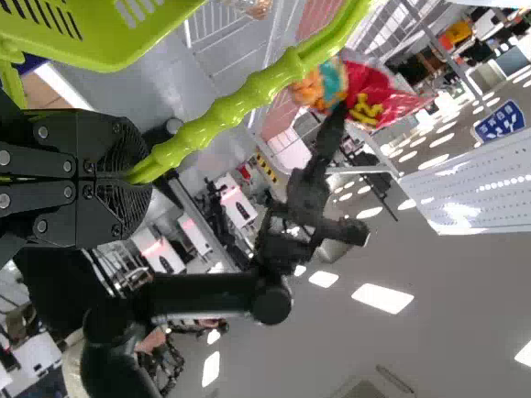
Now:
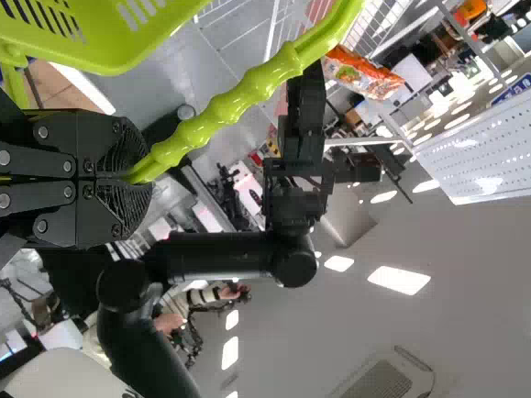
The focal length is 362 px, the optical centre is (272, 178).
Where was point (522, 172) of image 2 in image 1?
[503, 210]
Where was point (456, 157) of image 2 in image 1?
[441, 190]
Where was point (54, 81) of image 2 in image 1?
[42, 93]
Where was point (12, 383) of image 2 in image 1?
out of view
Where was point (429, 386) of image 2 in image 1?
out of view
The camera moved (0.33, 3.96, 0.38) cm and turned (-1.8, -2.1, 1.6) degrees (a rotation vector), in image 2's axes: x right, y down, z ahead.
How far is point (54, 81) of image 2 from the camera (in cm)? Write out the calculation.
Match in image 1: (42, 93)
Lens distortion: small
Corrected for the turn = (42, 93) rotated by (1.8, 2.1, -1.6) degrees = (56, 89)
Disparity in y = 89 − 81 = 8 px, too small to triangulate
Depth by eye ≈ 160.5 cm
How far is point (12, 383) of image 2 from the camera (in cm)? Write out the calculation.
Match in image 1: out of view, so can't triangulate
Depth by eye ≈ 26.1 cm
